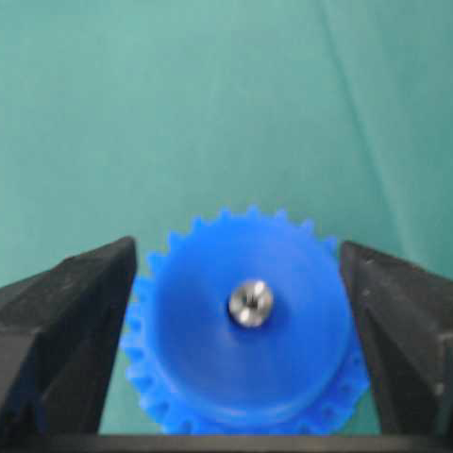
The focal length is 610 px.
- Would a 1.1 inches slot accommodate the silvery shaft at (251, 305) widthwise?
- yes
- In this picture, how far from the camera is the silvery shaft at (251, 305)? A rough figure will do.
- About 17 centimetres from the camera.
